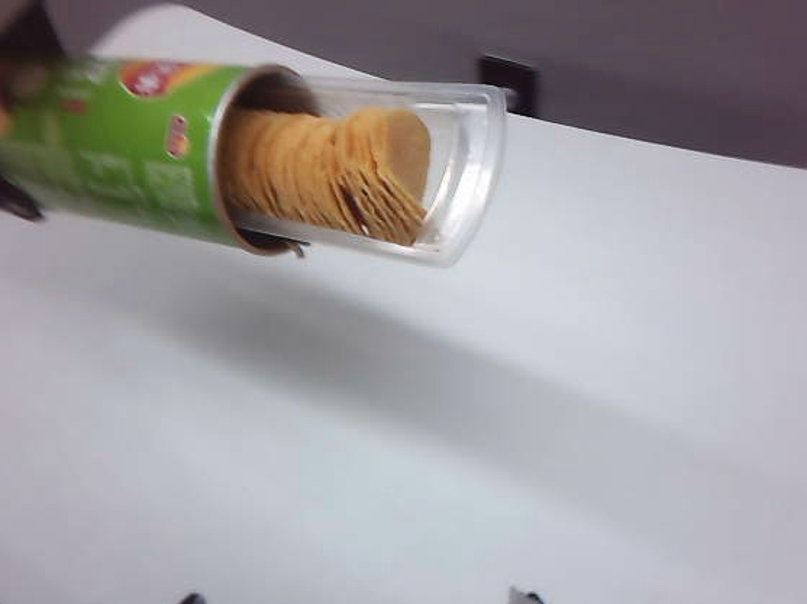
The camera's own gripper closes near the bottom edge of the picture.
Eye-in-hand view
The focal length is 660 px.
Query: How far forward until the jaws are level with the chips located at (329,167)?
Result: Still 14.4 cm.
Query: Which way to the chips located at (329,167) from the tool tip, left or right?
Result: Easy: left.
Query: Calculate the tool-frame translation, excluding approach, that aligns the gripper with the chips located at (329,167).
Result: The gripper should go 2.4 cm left and 2.1 cm up.
